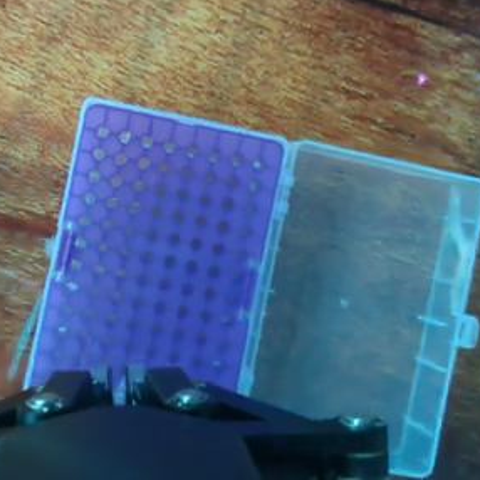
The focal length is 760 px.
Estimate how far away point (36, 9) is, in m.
0.343
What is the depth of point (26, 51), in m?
0.342
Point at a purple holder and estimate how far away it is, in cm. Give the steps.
Pixel: (172, 187)
Endpoints: (57, 241), (259, 281)
Apparent size = √((259 - 57)² + (281 - 241)²) = 206 px
Physical size ≈ 8.0 cm
Depth = focal length × physical size / apparent size = 760 × 8.0 / 206 = 29.5 cm
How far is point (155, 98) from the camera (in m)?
0.342
